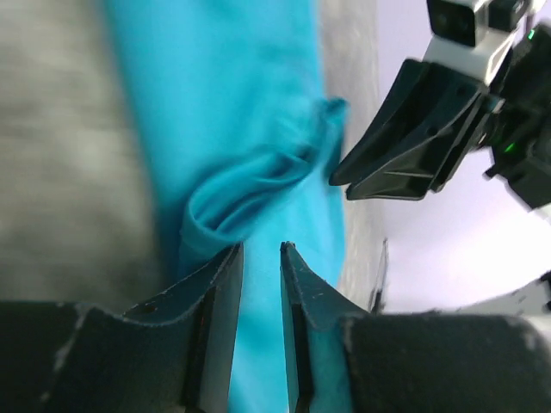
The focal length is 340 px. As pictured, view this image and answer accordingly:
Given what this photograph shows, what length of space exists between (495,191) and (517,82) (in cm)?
56.0

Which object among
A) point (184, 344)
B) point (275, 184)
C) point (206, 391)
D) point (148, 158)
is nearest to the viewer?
point (184, 344)

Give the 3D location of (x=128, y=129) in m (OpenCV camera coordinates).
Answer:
(-0.050, -0.027, 0.116)

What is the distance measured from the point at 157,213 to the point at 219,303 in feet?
0.17

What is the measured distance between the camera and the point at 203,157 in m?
0.15

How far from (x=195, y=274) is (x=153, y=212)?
39 millimetres

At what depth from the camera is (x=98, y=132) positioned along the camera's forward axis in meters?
0.10

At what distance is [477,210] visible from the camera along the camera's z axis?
788 millimetres

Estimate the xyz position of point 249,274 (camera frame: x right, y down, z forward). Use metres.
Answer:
(-0.014, 0.036, 0.184)

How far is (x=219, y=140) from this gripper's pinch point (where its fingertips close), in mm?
56

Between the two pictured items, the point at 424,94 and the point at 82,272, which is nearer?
the point at 82,272

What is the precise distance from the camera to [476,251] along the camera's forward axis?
0.84m

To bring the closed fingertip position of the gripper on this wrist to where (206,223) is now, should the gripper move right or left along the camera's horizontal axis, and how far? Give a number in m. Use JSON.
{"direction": "left", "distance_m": 0.024}

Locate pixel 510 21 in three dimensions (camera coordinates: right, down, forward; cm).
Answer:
(16.4, -12.9, 23.1)

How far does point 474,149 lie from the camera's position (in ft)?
1.01

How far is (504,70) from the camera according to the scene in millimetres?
287

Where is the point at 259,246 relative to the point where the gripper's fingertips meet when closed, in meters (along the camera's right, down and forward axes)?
(-0.003, 0.004, 0.044)

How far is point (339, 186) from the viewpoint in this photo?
31.0 centimetres

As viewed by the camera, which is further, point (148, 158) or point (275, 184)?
point (275, 184)

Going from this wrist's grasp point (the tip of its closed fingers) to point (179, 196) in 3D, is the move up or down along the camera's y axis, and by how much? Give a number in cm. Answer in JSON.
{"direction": "up", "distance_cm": 2.3}

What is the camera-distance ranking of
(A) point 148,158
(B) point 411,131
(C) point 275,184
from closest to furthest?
(A) point 148,158 < (C) point 275,184 < (B) point 411,131

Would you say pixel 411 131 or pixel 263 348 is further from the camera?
pixel 411 131

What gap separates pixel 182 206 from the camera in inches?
5.48

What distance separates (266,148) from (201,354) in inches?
5.74

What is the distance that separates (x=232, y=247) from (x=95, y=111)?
0.07m

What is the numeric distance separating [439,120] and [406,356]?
0.860 ft

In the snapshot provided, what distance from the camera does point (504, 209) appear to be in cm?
76.5
